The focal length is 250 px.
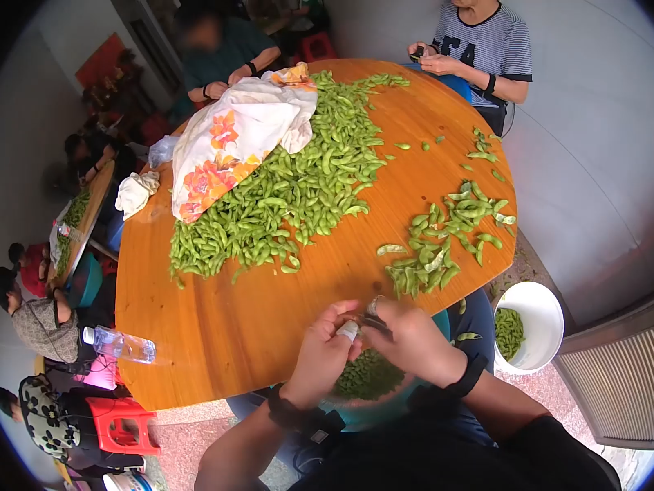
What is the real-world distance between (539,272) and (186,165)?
1.60 metres

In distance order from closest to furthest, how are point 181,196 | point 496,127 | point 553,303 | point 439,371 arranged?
point 439,371 → point 181,196 → point 553,303 → point 496,127

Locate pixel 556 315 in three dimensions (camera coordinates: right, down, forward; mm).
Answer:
(834, 262, 603)

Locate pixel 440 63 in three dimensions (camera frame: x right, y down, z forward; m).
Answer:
(0.343, -0.570, 0.573)

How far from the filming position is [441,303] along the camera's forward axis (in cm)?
34.9

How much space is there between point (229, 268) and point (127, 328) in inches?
14.72

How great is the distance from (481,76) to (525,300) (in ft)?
2.69

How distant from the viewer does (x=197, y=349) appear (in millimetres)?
415

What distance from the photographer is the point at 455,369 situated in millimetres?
239

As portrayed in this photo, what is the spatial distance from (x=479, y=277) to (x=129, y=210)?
41.01 inches

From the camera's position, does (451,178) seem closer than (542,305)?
Yes

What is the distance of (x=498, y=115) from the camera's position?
69.8cm

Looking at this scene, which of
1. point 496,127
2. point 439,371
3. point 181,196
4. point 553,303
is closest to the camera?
point 439,371

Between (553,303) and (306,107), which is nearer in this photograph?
(306,107)

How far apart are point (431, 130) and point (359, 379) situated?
62.8cm

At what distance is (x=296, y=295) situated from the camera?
0.42m

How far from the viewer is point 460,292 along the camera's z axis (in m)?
0.35

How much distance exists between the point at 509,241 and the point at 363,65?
0.81m

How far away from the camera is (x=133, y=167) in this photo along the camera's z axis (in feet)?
6.29

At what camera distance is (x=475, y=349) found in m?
0.42

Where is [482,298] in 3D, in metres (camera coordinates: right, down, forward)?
(0.320, 0.111, 0.441)

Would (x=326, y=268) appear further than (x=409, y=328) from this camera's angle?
Yes

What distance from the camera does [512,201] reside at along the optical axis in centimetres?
38.7
